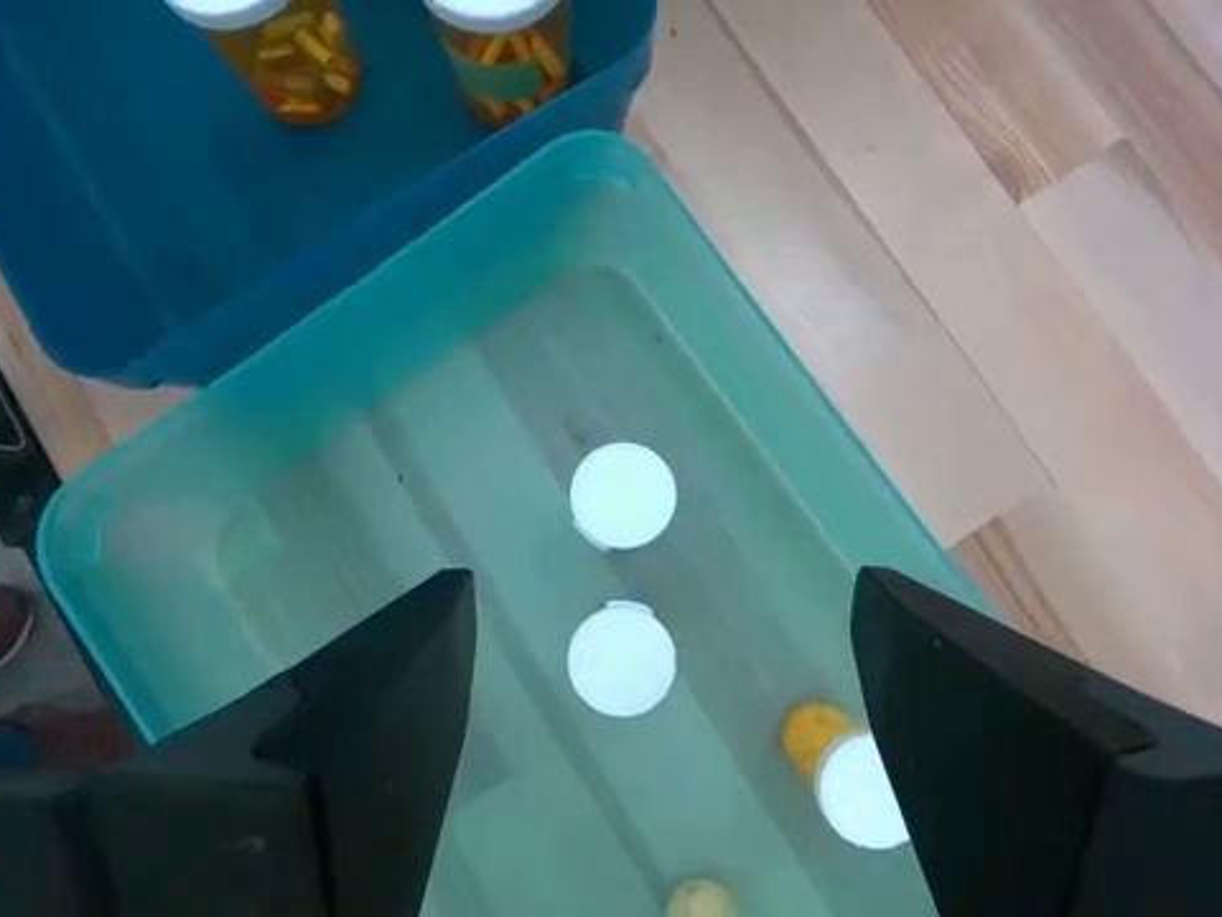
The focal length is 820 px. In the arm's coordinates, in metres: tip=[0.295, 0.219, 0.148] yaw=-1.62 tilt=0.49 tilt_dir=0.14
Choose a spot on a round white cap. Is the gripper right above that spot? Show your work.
Round white cap: pixel (622, 487)
Going straight down, the gripper lands at: (662, 578)
Offset right in the picture ≈ -0.009 m
Offset up in the picture ≈ 0.024 m
Picture right, in the arm's axes = (cos(yaw), sin(yaw)) = (cos(-1.62), sin(-1.62)) = (-0.049, -0.999)
Picture up, in the arm's axes = (-sin(yaw), cos(yaw)) = (0.999, -0.049)
Move = offset right · picture right + offset up · picture up = -0.009 · (-0.049, -0.999) + 0.024 · (0.999, -0.049) = (0.024, 0.008) m
Goal = tip + move = (0.295, 0.219) + (0.024, 0.008) = (0.319, 0.227) m
Distance to move = √(0.024² + 0.008²) = 0.025 m
Lined up (within 0.02 m)? 0.025 ≥ 0.02, so no
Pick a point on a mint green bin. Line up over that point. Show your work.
Mint green bin: pixel (556, 332)
Going straight down, the gripper lands at: (662, 578)
Offset right in the picture ≈ -0.034 m
Offset up in the picture ≈ 0.081 m
Picture right, in the arm's axes = (cos(yaw), sin(yaw)) = (cos(-1.62), sin(-1.62)) = (-0.049, -0.999)
Picture up, in the arm's axes = (-sin(yaw), cos(yaw)) = (0.999, -0.049)
Move = offset right · picture right + offset up · picture up = -0.034 · (-0.049, -0.999) + 0.081 · (0.999, -0.049) = (0.083, 0.030) m
Goal = tip + move = (0.295, 0.219) + (0.083, 0.030) = (0.378, 0.249) m
Distance to move = √(0.083² + 0.030²) = 0.088 m
Lined up already (within 0.02 m)? 0.088 ≥ 0.02, so no
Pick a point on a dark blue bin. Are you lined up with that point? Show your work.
Dark blue bin: pixel (182, 220)
Going straight down, the gripper lands at: (662, 578)
Offset right in the picture ≈ -0.165 m
Offset up in the picture ≈ 0.124 m
Picture right, in the arm's axes = (cos(yaw), sin(yaw)) = (cos(-1.62), sin(-1.62)) = (-0.049, -0.999)
Picture up, in the arm's axes = (-sin(yaw), cos(yaw)) = (0.999, -0.049)
Move = offset right · picture right + offset up · picture up = -0.165 · (-0.049, -0.999) + 0.124 · (0.999, -0.049) = (0.132, 0.159) m
Goal = tip + move = (0.295, 0.219) + (0.132, 0.159) = (0.427, 0.378) m
Distance to move = √(0.132² + 0.159²) = 0.207 m
Lined up (within 0.02 m)? 0.207 ≥ 0.02, so no
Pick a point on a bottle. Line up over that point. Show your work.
Bottle: pixel (528, 47)
Going straight down, the gripper lands at: (662, 578)
Offset right in the picture ≈ -0.036 m
Offset up in the picture ≈ 0.150 m
Picture right, in the arm's axes = (cos(yaw), sin(yaw)) = (cos(-1.62), sin(-1.62)) = (-0.049, -0.999)
Picture up, in the arm's axes = (-sin(yaw), cos(yaw)) = (0.999, -0.049)
Move = offset right · picture right + offset up · picture up = -0.036 · (-0.049, -0.999) + 0.150 · (0.999, -0.049) = (0.152, 0.029) m
Goal = tip + move = (0.295, 0.219) + (0.152, 0.029) = (0.447, 0.248) m
Distance to move = √(0.152² + 0.029²) = 0.155 m
Lined up already (within 0.02 m)? 0.155 ≥ 0.02, so no
